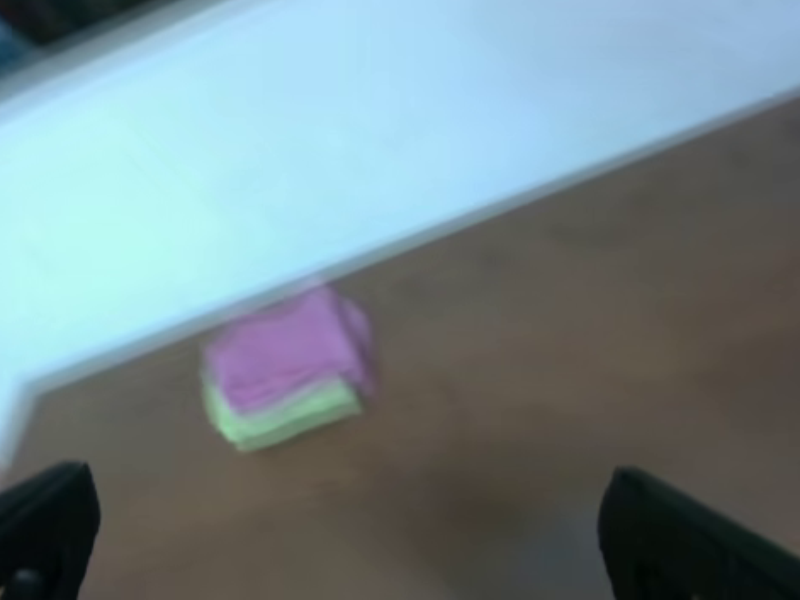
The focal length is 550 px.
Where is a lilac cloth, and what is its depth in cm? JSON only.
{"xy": [291, 345], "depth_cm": 59.2}
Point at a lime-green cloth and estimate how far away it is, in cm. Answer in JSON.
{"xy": [325, 403], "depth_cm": 58.2}
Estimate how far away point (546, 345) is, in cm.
58.2
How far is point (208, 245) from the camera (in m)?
0.800
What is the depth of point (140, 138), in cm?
71.9
